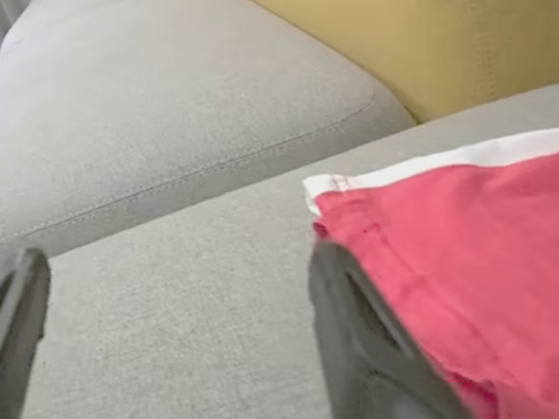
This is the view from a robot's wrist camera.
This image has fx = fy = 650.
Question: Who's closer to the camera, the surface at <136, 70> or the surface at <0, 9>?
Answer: the surface at <136, 70>

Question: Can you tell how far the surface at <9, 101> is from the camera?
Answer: 0.857 m

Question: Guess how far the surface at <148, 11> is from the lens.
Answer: 1.193 m

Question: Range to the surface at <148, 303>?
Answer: 0.319 m

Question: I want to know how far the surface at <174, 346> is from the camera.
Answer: 0.281 m

